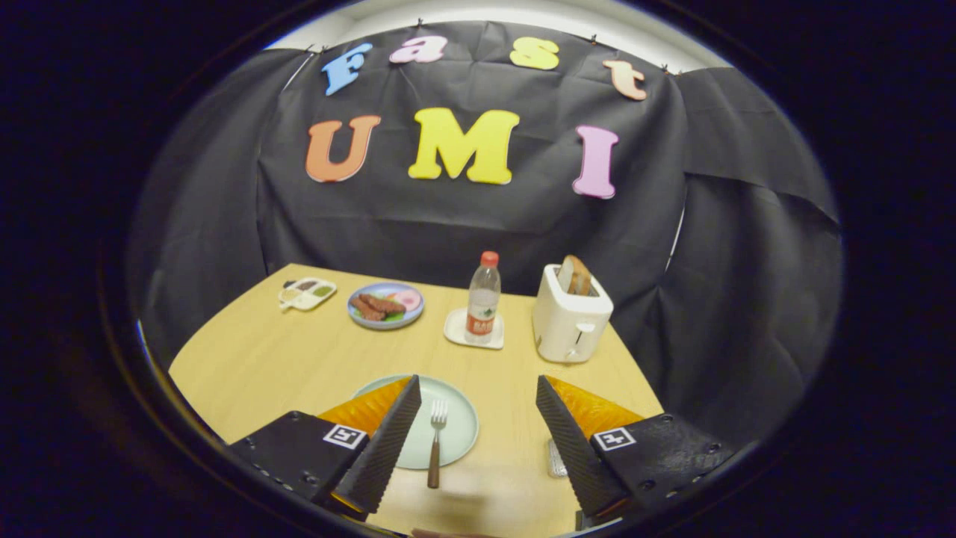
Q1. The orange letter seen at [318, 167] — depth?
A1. 26.6 inches

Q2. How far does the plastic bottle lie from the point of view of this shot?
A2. 17.7 inches

